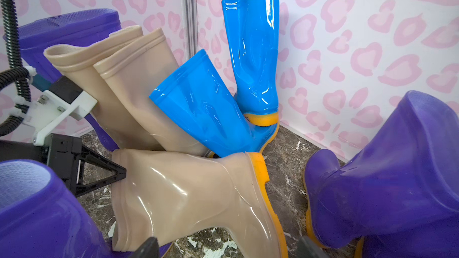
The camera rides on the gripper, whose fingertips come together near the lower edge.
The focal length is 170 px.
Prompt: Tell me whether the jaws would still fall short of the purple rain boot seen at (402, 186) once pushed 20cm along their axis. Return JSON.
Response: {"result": false}

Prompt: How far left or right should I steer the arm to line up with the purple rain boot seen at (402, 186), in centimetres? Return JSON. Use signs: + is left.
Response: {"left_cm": -18.1}

